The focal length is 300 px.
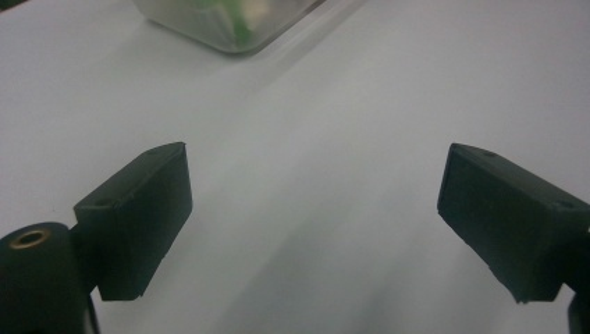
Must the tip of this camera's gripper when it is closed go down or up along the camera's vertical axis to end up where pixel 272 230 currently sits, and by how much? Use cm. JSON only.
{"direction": "down", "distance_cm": 3.3}

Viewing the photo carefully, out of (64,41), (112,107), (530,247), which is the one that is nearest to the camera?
(530,247)

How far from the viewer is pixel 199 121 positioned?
0.183 m

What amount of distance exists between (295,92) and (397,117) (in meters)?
0.064

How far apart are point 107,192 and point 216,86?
14.4 cm

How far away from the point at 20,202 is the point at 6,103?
0.330ft

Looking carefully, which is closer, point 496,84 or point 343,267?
point 343,267

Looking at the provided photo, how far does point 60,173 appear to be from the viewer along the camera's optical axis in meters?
0.167

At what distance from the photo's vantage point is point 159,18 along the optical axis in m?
0.236

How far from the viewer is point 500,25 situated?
217 millimetres

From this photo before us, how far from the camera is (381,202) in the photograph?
0.140m

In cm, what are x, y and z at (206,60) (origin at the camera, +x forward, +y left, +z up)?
(22.0, 6.5, 7.8)

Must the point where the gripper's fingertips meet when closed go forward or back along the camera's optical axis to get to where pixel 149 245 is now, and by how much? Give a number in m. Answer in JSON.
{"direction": "back", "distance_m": 0.031}

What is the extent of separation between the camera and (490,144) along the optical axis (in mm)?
155

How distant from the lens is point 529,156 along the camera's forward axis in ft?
0.488

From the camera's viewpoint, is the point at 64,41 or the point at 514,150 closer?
the point at 514,150

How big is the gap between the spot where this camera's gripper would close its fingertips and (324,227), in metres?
0.043

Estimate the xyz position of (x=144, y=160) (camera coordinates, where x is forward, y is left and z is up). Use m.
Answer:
(0.087, 0.044, 0.002)

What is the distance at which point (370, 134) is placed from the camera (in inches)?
6.53

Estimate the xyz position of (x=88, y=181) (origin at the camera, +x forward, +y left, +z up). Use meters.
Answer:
(0.162, 0.112, -0.008)

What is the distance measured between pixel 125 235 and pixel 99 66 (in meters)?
0.217

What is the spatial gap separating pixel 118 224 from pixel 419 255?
11.0cm

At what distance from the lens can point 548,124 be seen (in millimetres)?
159

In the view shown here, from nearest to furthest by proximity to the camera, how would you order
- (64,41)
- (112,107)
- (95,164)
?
(95,164) → (112,107) → (64,41)

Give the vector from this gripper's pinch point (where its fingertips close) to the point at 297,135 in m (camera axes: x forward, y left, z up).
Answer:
(0.062, 0.004, 0.013)

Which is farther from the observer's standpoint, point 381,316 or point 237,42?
point 237,42
